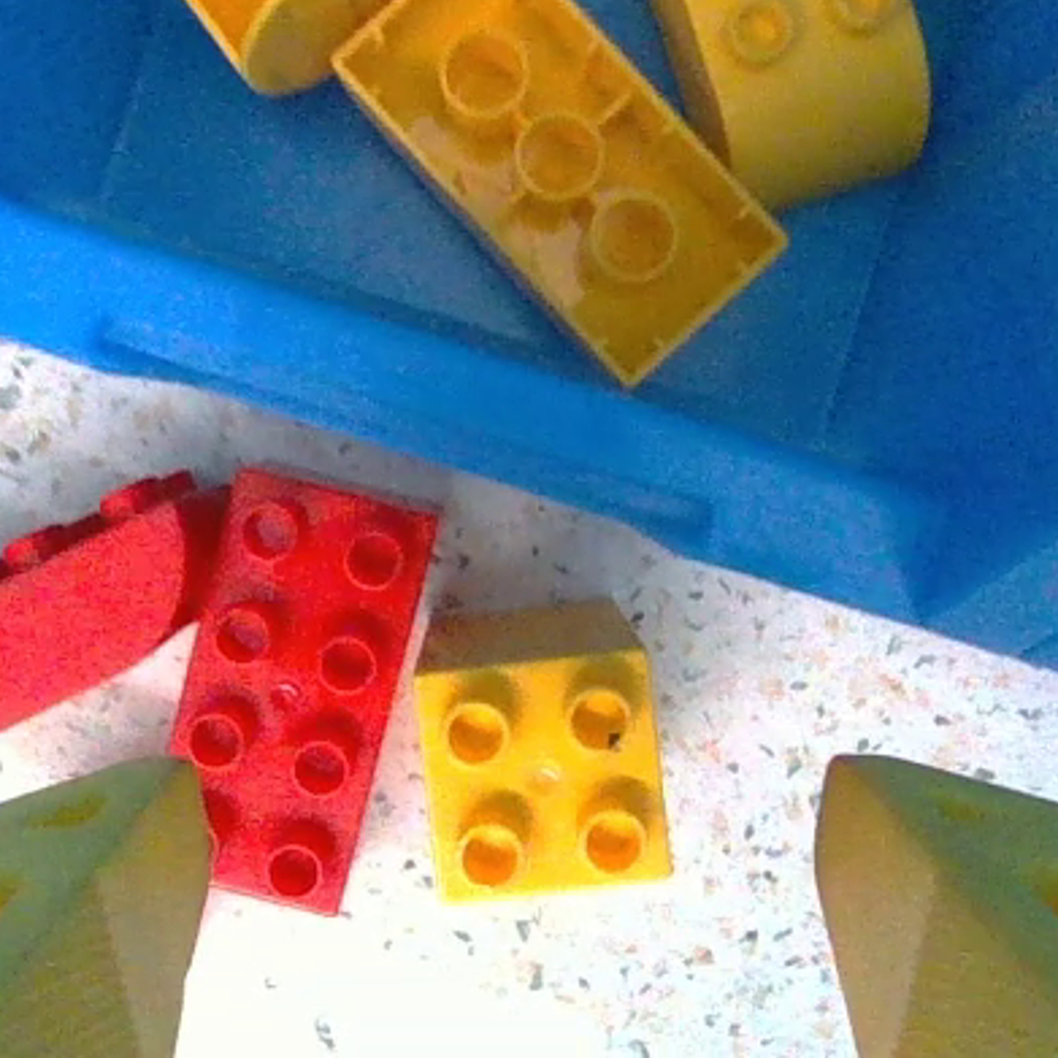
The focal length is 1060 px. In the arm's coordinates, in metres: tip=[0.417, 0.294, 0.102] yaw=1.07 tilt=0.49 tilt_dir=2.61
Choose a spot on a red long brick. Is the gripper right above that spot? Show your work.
Red long brick: at (301, 680)
Going straight down, the gripper lands at: (502, 693)
Offset right in the picture ≈ -0.030 m
Offset up in the picture ≈ -0.002 m
Picture right, in the arm's axes = (cos(yaw), sin(yaw)) = (cos(1.07), sin(1.07)) = (0.480, 0.877)
Picture up, in the arm's axes = (-sin(yaw), cos(yaw)) = (-0.877, 0.480)
Move = offset right × picture right + offset up × picture up = -0.030 × (0.480, 0.877) + (-0.002) × (-0.877, 0.480) = (-0.013, -0.027) m
Goal = tip + move = (0.417, 0.294) + (-0.013, -0.027) = (0.404, 0.267) m
Distance to move = √((-0.013)² + (-0.027)²) = 0.030 m
Lined up (within 0.02 m)? 0.030 ≥ 0.02, so no
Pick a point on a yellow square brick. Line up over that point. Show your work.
Yellow square brick: at (539, 748)
Going straight down, the gripper lands at: (502, 693)
Offset right in the picture ≈ 0.005 m
Offset up in the picture ≈ -0.007 m
Picture right, in the arm's axes = (cos(yaw), sin(yaw)) = (cos(1.07), sin(1.07)) = (0.480, 0.877)
Picture up, in the arm's axes = (-sin(yaw), cos(yaw)) = (-0.877, 0.480)
Move = offset right × picture right + offset up × picture up = 0.005 × (0.480, 0.877) + (-0.007) × (-0.877, 0.480) = (0.009, 0.001) m
Goal = tip + move = (0.417, 0.294) + (0.009, 0.001) = (0.426, 0.295) m
Distance to move = √(0.009² + 0.001²) = 0.009 m
Lined up to begin with (within 0.02 m)? 0.009 < 0.02, so yes
